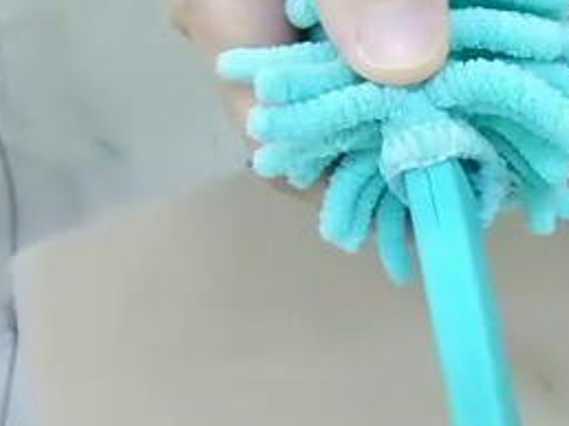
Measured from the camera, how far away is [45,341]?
51.2 centimetres

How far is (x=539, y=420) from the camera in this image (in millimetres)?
401

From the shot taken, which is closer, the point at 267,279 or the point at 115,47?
the point at 267,279

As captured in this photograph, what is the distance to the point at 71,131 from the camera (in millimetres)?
1684

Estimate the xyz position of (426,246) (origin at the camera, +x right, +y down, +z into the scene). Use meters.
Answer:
(0.024, 0.006, 0.134)

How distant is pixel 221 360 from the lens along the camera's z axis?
0.468 m

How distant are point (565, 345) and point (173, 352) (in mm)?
231

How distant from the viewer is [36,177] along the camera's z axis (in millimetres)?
1678

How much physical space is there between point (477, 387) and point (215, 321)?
1.175 feet

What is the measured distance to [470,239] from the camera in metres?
0.132

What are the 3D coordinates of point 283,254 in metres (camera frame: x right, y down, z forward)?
(-0.001, 0.024, 0.474)

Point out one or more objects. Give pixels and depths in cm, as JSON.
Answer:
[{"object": "teal duster", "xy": [466, 76], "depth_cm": 12.9}]

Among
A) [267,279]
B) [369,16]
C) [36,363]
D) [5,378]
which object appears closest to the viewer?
[369,16]

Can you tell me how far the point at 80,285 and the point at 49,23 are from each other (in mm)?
1444

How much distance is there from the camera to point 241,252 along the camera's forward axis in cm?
48.3

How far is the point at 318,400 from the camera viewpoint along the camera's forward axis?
443 mm

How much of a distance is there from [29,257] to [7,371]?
1131 millimetres
